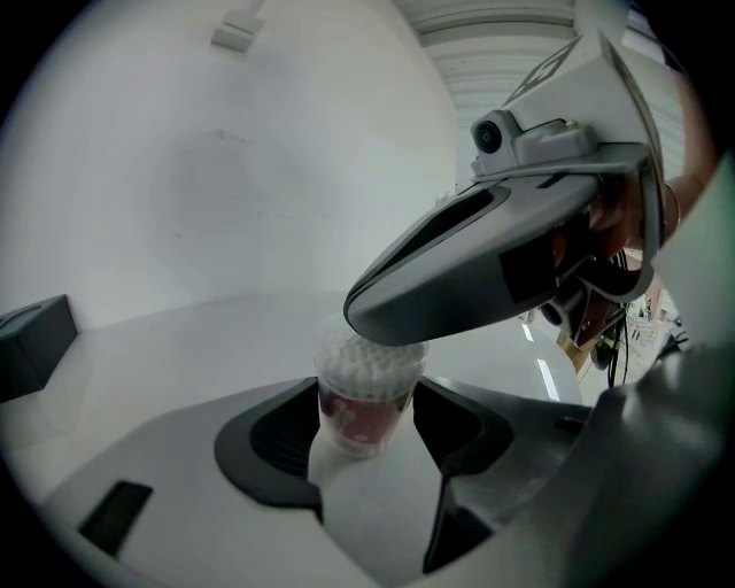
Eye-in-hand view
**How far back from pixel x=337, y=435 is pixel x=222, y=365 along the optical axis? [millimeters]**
58

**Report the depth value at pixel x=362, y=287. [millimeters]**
72

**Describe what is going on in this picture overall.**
A gripper with black-padded jaws is around a small container on a white surface, seen through a fisheye lens. A second grey gripper-like device with a small camera on it reaches in from the right, over the container. The wall behind is white, and a dark box sits at the left edge.

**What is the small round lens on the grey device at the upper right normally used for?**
Capturing images

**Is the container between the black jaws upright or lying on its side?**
Upright

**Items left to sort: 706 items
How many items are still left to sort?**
706 items

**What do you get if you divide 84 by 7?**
Dividing 84 by 7 gives 12.

